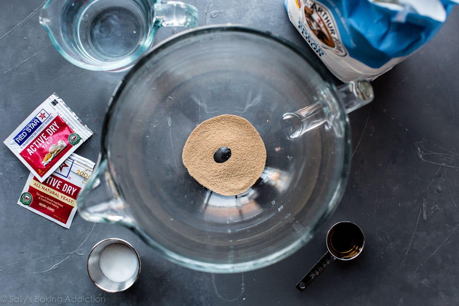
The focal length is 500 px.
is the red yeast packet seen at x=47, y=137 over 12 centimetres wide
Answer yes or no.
No.
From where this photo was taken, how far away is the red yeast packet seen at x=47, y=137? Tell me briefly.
Estimated at 55.7 centimetres.
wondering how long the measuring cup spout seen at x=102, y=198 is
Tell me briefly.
around 6.0 centimetres
